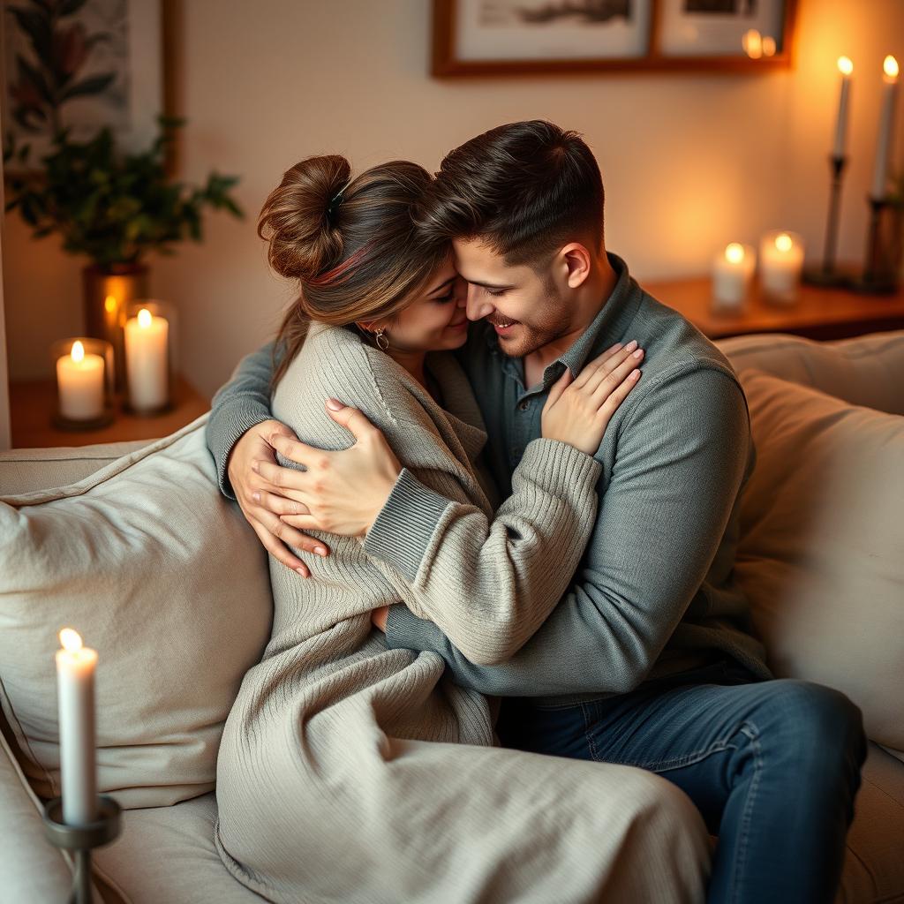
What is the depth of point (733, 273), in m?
2.648
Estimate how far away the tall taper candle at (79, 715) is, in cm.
91.6
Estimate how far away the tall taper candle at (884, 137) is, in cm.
276.4
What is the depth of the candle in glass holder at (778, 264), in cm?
274.6
